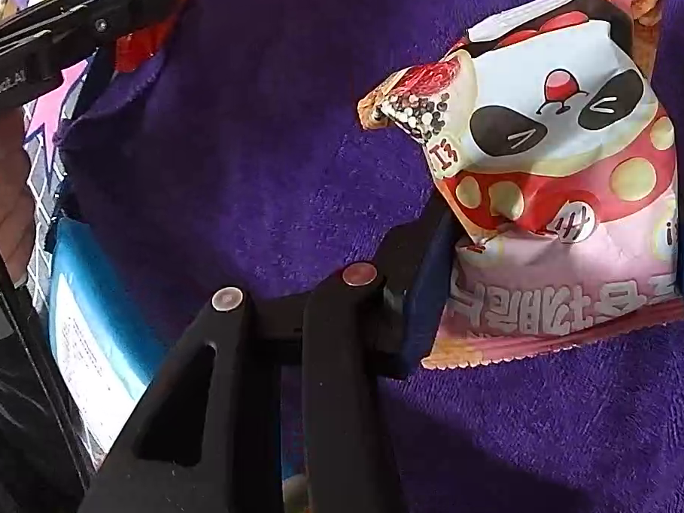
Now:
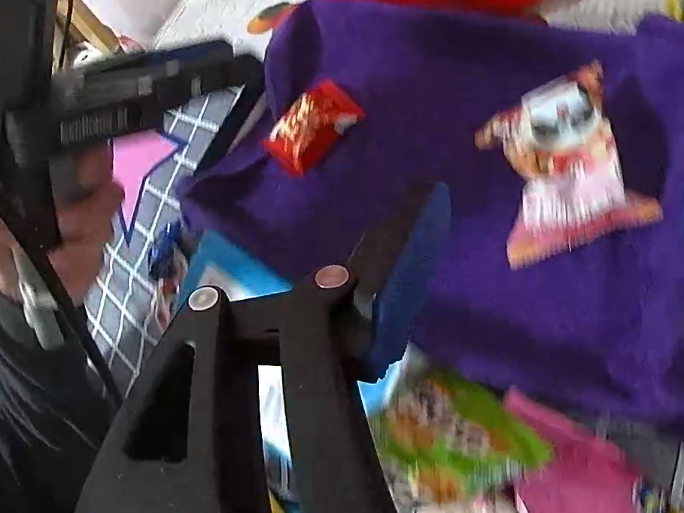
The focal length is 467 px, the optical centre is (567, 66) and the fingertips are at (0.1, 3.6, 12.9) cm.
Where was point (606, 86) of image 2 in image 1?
[669, 1]
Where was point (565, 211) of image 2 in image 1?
[539, 315]
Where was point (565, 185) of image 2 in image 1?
[548, 252]
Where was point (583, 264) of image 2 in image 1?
[574, 385]
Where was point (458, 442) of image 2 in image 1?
out of view
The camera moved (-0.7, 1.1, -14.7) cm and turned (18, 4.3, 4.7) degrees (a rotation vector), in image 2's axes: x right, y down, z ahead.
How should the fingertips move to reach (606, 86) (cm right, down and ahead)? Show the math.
Match in image 1: (669, 1)
Lens distortion: small
With the camera's turn undone = (669, 1) rotated by (-18, -4.3, -4.7) degrees = (633, 142)
Disparity in y = 142 − 86 = 56 px
Pixels from centre = 142 − 66 = 76 px
Depth = (focal length × move down − pixels from centre × move ahead) / disparity = (467 × 1.1 − 76 × (-14.7)) / 56 = (513.7 − (-1117.2)) / 56 = 1630.9 / 56 = 29.1 cm
Right of the camera = (x − centre x) × depth / focal length = (606 − 567) × 29.1 / 467 = 2.4 cm
Down from the camera = (y − centre y) × depth / focal length = (86 − 66) × 29.1 / 467 = 1.2 cm
Offset = (right, down, depth) − fingertips = (2.4, 1.2, 29.1) − (0.1, 3.6, 12.9) = (2.3, -2.4, 16.2) cm
Between the fingers? no
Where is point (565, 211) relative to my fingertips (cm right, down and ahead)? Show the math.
Match in image 1: (539, 315)
Lens distortion: significant, but it mostly cancels in the depth
With the camera's turn undone = (539, 315) rotated by (-18, -4.3, -4.7) degrees = (524, 557)
Disparity in y = 557 − 211 = 346 px
Pixels from centre = 557 − 66 = 491 px
Depth = (focal length × move down − pixels from centre × move ahead) / disparity = (467 × 1.1 − 491 × (-14.7)) / 346 = (513.7 − (-7217.7)) / 346 = 7731.4 / 346 = 22.3 cm
Right of the camera ≈ -0.1 cm
Down from the camera ≈ 7.1 cm
Offset = (right, down, depth) − fingertips = (-0.1, 7.1, 22.3) − (0.1, 3.6, 12.9) = (-0.2, 3.5, 9.4) cm
Between the fingers? no
